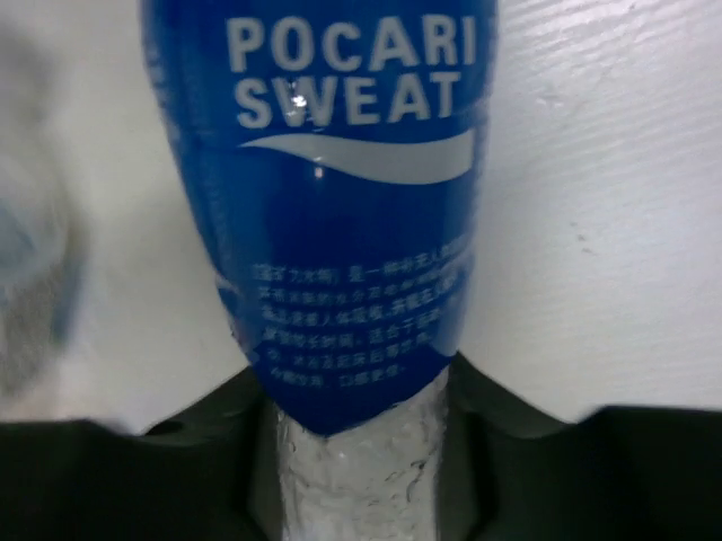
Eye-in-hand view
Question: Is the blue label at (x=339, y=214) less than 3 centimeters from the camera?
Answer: nope

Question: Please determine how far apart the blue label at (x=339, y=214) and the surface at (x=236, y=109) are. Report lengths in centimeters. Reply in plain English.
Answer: Just about 2.0 centimeters.

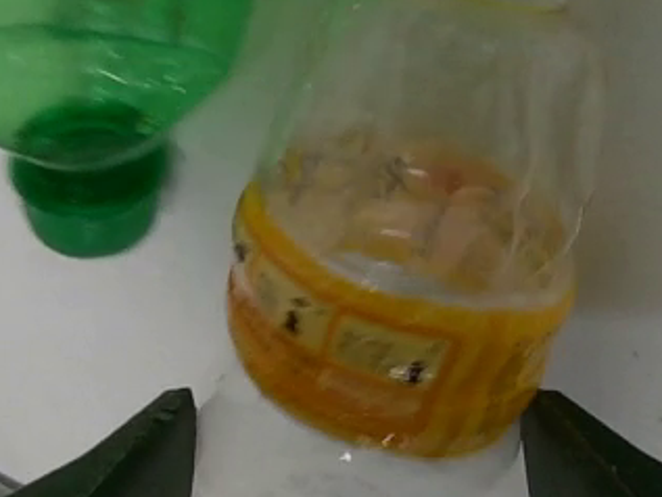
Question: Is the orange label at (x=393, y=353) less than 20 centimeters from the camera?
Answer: yep

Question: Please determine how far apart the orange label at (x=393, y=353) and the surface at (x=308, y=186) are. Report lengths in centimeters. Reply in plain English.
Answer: Just about 2.6 centimeters.

